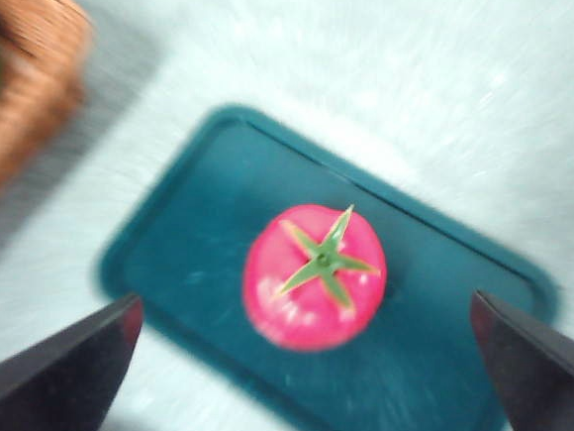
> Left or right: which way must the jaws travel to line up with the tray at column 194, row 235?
left
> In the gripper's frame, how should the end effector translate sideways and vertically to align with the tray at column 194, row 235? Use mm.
left 75 millimeters and down 59 millimeters
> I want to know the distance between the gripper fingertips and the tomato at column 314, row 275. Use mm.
99 millimeters
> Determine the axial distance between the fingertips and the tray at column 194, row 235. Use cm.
16.7 centimeters
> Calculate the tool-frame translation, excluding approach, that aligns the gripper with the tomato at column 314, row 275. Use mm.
right 3 millimeters and down 44 millimeters
